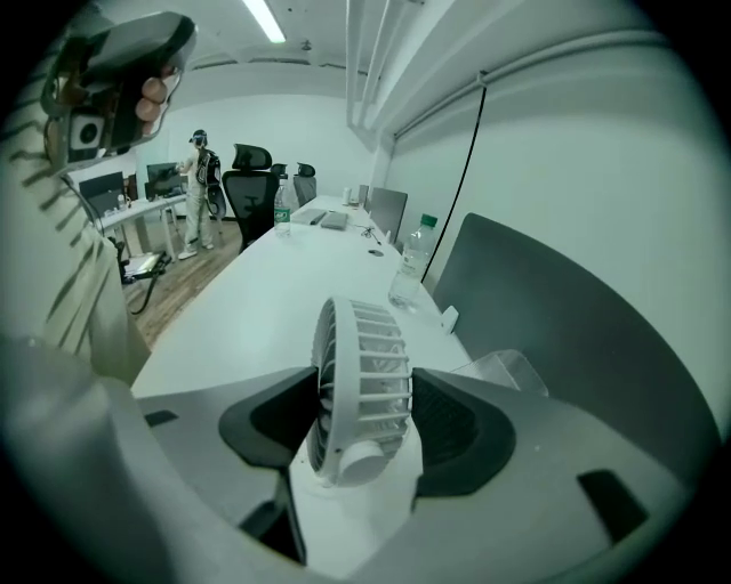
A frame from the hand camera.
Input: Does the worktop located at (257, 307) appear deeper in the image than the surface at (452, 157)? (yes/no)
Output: No
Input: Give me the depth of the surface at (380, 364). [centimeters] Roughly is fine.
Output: 8 cm
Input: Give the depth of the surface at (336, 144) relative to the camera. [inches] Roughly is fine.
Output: 95 in
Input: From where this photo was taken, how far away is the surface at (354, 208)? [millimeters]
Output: 1700 mm
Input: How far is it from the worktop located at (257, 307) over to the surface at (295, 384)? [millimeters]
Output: 321 mm
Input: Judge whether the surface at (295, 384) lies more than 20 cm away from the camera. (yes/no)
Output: No
